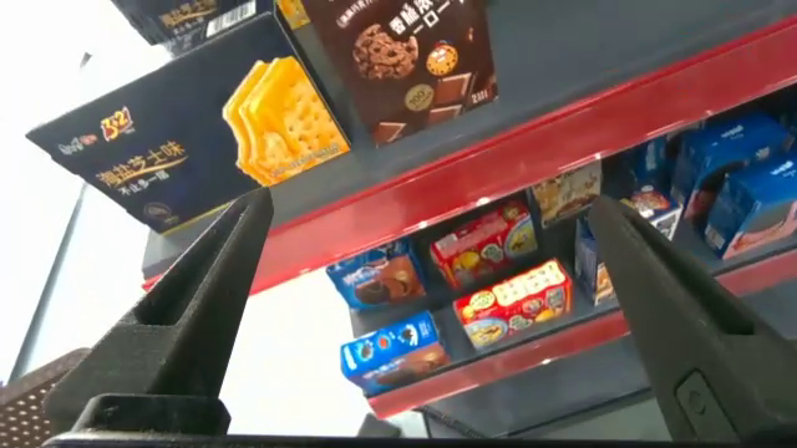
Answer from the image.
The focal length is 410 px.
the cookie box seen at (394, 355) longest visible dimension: 132 mm
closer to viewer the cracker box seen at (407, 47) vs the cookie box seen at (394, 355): the cracker box
